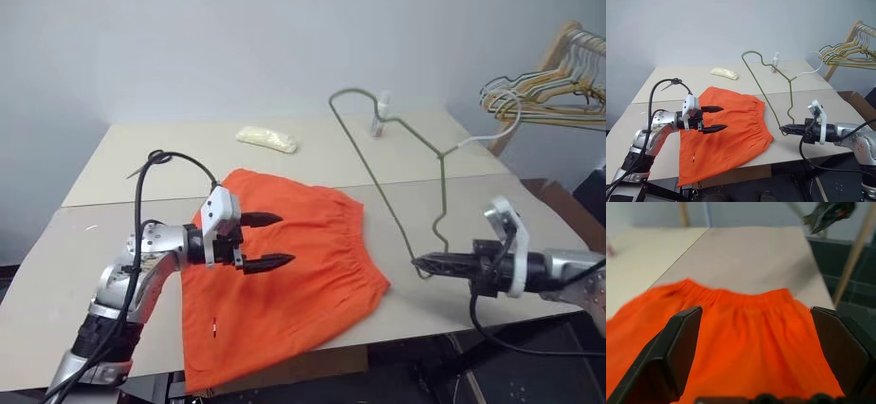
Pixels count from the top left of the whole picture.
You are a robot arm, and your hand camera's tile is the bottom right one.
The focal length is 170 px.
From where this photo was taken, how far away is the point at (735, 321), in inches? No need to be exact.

10in

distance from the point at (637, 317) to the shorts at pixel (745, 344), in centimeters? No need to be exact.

18cm

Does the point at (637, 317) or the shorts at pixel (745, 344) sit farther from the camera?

The point at (637, 317)

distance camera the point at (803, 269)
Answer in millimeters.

398mm

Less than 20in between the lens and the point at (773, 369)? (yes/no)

Yes

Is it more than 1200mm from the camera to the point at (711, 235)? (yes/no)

No

